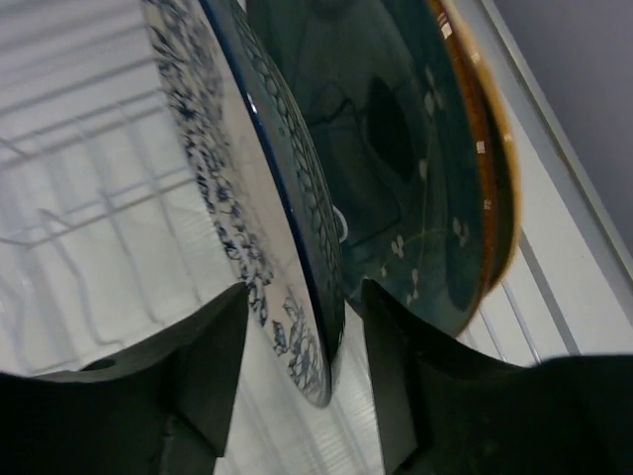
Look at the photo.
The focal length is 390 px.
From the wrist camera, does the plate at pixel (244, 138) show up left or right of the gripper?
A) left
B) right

A

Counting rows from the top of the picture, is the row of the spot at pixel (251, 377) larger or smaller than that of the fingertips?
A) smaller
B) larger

B

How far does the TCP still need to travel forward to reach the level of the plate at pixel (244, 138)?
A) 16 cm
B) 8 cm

B

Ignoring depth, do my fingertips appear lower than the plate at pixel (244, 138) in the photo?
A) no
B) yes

B

